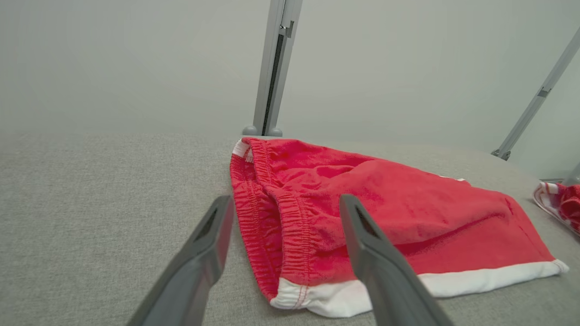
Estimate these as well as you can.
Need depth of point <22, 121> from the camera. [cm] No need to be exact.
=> The depth is 56 cm.
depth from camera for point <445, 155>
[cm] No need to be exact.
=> I'd estimate 50 cm.
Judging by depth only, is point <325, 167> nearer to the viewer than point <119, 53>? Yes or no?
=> Yes
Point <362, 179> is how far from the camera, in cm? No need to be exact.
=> Approximately 23 cm.
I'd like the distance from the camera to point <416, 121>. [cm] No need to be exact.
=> Maybe 89 cm.
